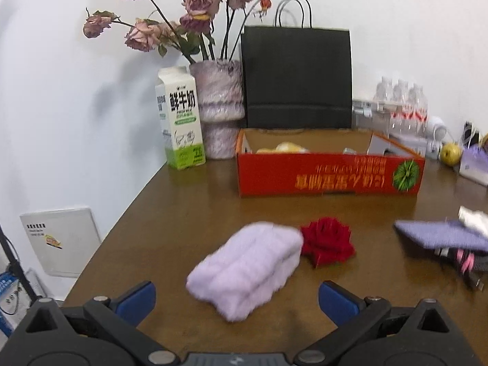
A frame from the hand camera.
**With a single light equally far from each, which of the white cloth near <241, 276> or the vase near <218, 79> would shade a bigger patch of the surface behind it?**
The vase.

**When packing a bag, which of the vase or the white cloth near <241, 276> is the bulkier item to fit in?**
The vase.

